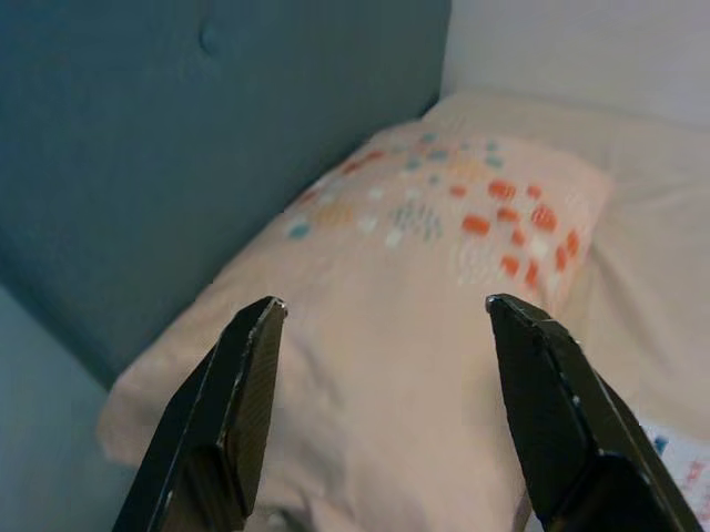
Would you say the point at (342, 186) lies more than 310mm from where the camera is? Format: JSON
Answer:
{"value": true}
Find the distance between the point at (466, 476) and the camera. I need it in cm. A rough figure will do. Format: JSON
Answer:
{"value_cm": 37}
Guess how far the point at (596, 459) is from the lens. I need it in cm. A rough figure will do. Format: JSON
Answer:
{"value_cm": 7}
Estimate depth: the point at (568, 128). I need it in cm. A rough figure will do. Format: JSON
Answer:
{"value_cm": 89}
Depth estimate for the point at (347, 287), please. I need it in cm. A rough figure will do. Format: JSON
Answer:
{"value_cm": 44}
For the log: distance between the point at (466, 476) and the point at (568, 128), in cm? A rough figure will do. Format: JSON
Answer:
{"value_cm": 76}
